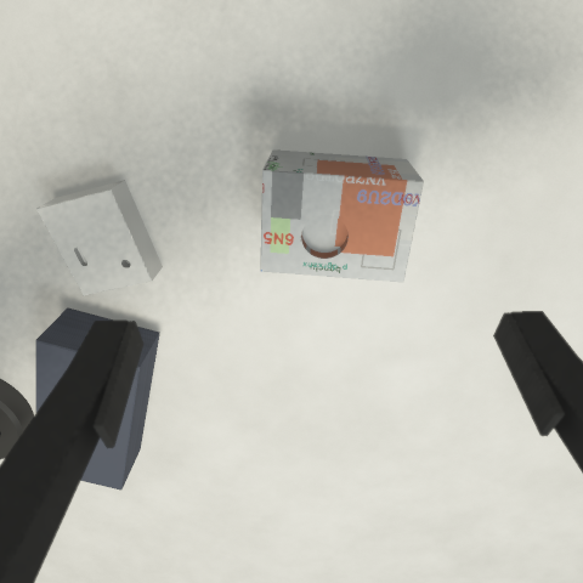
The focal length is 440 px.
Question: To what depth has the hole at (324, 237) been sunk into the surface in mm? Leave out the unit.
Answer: 8

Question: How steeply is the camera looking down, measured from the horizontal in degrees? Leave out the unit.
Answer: 61

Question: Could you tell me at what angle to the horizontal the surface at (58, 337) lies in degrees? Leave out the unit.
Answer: 90

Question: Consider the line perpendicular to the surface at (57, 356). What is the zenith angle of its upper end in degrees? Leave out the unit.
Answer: 0

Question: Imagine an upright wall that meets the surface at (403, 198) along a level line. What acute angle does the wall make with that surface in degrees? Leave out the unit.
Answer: 90

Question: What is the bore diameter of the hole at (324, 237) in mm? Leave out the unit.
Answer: 25

